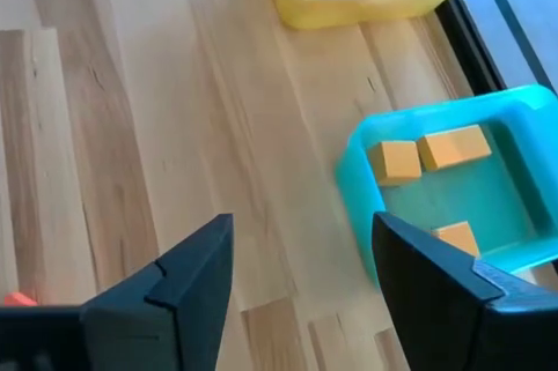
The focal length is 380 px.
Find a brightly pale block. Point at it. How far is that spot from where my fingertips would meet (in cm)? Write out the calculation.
Where the fingertips would meet: pixel (308, 228), depth ≈ 10.9 cm
Brightly pale block: pixel (453, 147), depth ≈ 32.6 cm
Ahead = object depth - fingertip depth = 32.6 - 10.9 = 21.7 cm
Right of the fingertips ≈ 14.7 cm
Down from the fingertips ≈ -3.4 cm
Distance = √(ahead² + right² + down²) = √(21.7² + 14.7² + (-3.4)²) = 26.4 cm
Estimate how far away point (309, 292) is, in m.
0.277
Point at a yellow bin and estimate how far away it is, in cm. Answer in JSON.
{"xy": [318, 5], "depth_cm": 31.2}
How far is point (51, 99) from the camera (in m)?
0.281
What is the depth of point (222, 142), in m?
0.300
